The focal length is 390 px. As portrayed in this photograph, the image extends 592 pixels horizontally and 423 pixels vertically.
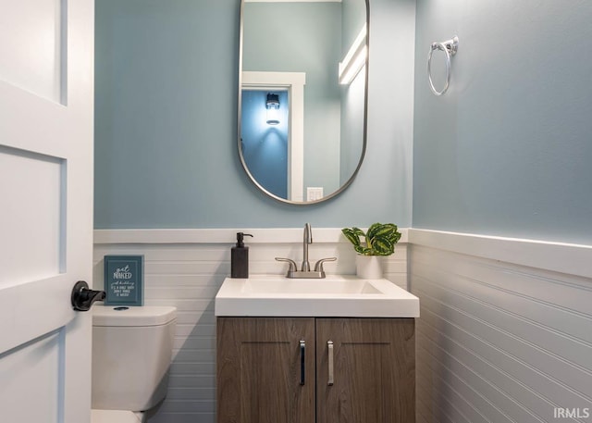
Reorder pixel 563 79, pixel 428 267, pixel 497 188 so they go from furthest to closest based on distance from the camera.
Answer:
pixel 428 267 → pixel 497 188 → pixel 563 79

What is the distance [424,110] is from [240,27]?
79 cm

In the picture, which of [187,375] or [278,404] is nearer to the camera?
[278,404]

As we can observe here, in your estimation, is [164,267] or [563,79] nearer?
[563,79]

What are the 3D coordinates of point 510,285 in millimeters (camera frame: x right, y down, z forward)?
(510, 176, 939)

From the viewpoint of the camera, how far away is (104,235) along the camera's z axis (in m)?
1.54

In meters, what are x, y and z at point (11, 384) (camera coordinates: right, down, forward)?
(-0.49, 0.30, 0.68)

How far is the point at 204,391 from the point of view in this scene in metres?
1.56

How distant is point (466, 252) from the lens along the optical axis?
1124 mm

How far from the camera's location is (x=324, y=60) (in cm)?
157

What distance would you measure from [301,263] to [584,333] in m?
1.01

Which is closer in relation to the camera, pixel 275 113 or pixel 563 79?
pixel 563 79

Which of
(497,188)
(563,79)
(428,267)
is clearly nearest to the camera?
(563,79)

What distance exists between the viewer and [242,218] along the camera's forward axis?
5.17 ft

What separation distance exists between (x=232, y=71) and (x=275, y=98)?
0.20 m

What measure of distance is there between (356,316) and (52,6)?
41.0 inches

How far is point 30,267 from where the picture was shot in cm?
74

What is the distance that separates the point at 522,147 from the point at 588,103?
0.65ft

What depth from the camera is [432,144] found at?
1.42 m

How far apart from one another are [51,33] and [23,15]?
0.09m

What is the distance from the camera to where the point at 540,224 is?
0.84m

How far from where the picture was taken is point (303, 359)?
3.73 feet

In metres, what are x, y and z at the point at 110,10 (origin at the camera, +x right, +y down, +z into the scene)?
(-0.73, -0.79, 1.55)
